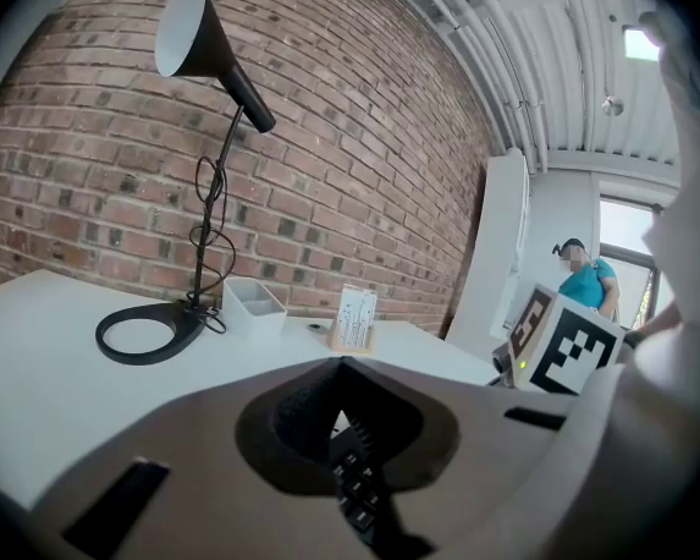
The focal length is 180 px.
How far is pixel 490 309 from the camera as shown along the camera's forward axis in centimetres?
95.0

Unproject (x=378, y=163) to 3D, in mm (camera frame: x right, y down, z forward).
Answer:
(98, -388, 545)

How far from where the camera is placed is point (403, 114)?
1.800 feet

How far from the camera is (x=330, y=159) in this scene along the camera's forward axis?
44.8 cm

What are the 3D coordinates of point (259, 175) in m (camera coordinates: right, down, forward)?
(-0.208, -0.241, 0.359)

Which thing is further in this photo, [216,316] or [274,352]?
[216,316]

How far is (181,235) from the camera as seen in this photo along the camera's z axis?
29.5 centimetres

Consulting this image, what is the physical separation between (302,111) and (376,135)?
0.266 m

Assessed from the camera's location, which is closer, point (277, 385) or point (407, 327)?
point (277, 385)

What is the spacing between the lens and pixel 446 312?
47.83 inches

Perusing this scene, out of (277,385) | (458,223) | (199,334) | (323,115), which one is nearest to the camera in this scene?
(277,385)

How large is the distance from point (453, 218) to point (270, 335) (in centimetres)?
107.4

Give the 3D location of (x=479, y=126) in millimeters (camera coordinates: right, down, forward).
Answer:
(1032, -1165, 996)

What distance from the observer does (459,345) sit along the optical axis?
104.5 cm

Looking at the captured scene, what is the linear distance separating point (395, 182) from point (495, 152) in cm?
167.6

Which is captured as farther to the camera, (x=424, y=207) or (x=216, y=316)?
(x=424, y=207)

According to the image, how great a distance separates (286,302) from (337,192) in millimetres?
345

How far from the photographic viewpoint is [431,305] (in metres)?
1.032

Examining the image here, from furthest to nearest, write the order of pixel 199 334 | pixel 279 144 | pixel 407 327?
pixel 407 327 → pixel 279 144 → pixel 199 334

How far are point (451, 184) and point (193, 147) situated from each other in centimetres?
109.6

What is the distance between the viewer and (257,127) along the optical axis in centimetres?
27.9

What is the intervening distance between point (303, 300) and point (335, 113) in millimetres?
556

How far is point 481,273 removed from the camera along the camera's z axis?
1.000 meters
